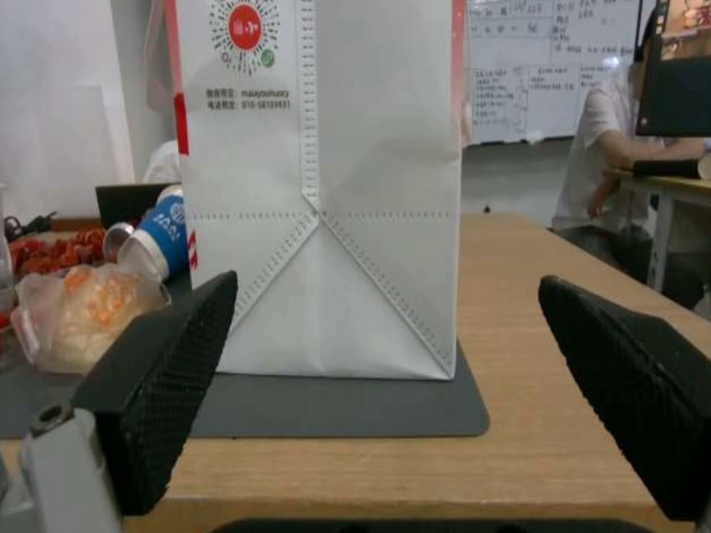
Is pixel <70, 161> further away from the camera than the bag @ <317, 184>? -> yes
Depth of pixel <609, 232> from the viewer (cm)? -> 157.0 cm
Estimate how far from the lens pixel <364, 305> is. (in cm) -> 26.0 cm
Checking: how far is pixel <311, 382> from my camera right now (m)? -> 0.266 m
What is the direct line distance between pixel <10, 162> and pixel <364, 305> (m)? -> 1.003 m
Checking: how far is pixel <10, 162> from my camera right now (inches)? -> 32.8 in
